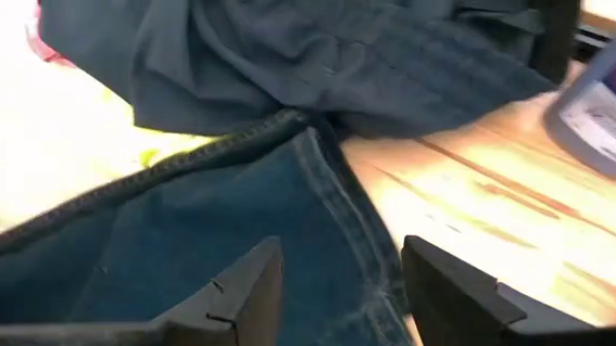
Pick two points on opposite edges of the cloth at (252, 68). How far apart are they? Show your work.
Actual size ~ 37.1 cm
Edge pixels: (80, 68), (526, 68)
Size in pixels = 526 - 80 = 446 px
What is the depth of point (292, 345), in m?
0.262
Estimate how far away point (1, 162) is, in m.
0.360
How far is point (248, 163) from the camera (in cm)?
29.8
